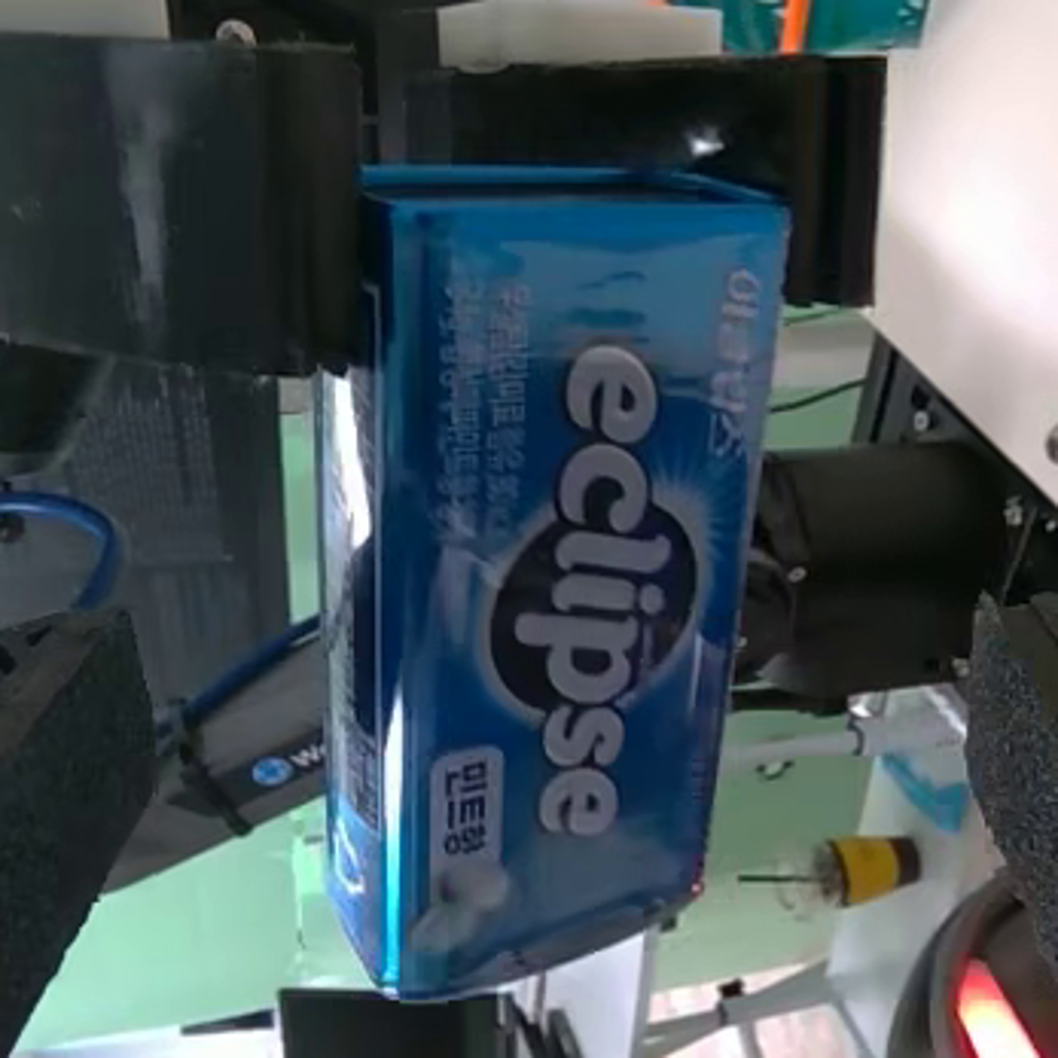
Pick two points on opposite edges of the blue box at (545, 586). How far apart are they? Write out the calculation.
Physical span ≈ 3.8 cm
Endpoints: (328, 561), (737, 608)
Span in pixels = √((737 - 328)² + (608 - 561)²) = 412 px
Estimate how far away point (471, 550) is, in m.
0.099
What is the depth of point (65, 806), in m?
0.096
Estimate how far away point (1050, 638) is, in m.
0.105
